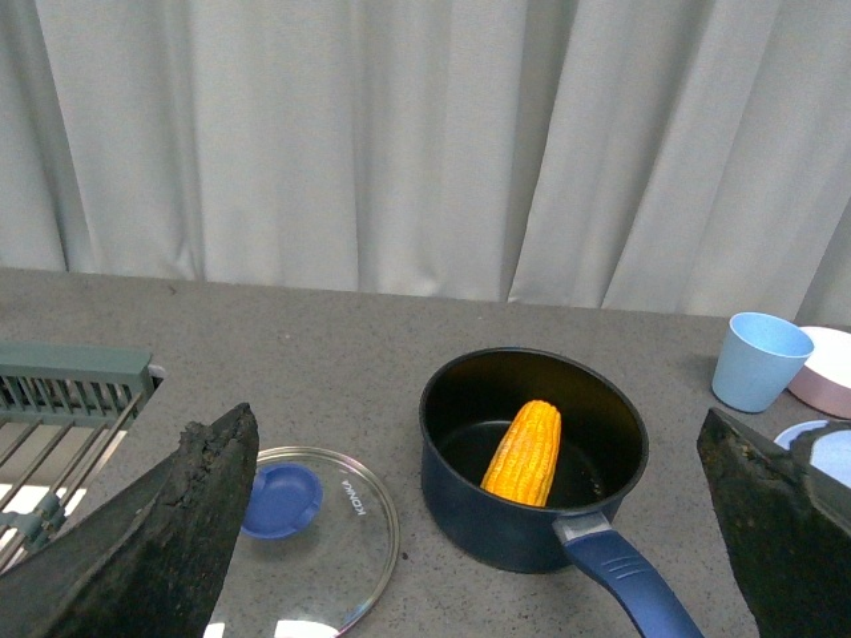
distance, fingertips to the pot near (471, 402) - 38.8 cm
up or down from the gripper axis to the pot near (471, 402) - down
